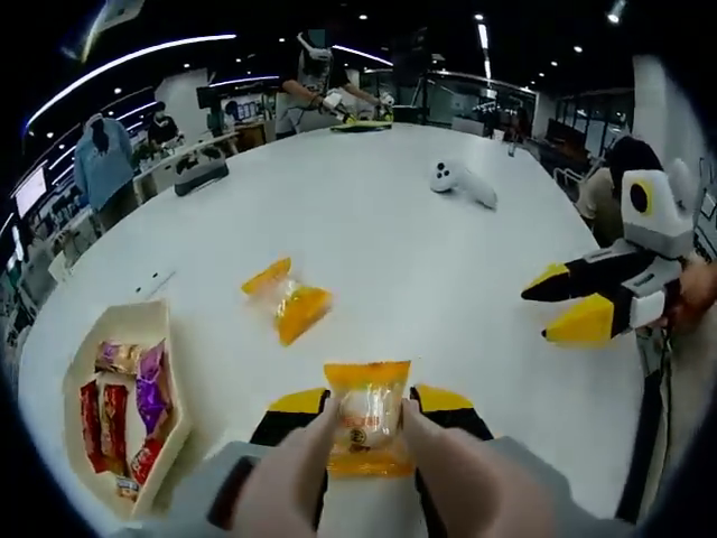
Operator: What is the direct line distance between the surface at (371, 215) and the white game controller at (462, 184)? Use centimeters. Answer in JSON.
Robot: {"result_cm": 17.3}
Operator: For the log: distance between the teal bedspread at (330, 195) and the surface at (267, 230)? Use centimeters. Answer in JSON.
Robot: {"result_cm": null}
